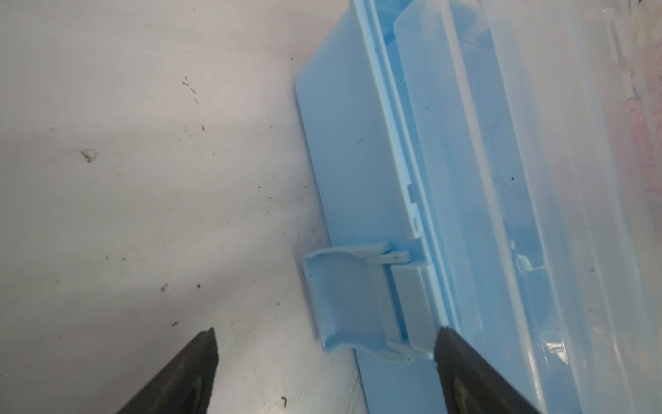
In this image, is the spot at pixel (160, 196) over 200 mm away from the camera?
no

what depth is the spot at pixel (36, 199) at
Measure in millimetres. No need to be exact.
86 mm or so.

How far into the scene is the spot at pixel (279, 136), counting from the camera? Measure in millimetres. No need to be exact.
I'd estimate 150 mm.

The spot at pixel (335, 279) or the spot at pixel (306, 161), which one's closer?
The spot at pixel (335, 279), by the look of it.

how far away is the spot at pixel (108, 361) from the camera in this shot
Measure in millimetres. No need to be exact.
Around 93 mm.

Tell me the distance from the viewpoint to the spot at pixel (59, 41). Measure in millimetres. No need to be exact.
93 mm from the camera.

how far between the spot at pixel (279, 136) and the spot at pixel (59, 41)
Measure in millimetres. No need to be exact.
About 91 mm apart.

